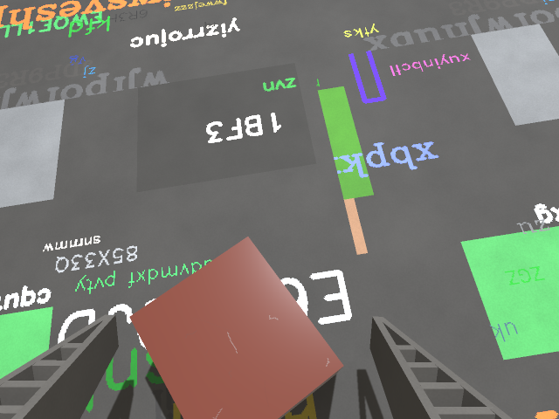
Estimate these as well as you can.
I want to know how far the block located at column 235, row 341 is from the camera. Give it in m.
about 0.158 m

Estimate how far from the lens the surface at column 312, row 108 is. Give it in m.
about 0.262 m

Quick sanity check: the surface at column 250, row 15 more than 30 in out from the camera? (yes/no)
no

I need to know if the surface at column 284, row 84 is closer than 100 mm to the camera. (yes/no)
no

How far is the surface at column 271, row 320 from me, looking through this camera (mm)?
about 161 mm

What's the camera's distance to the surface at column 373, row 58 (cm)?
about 27.7 cm

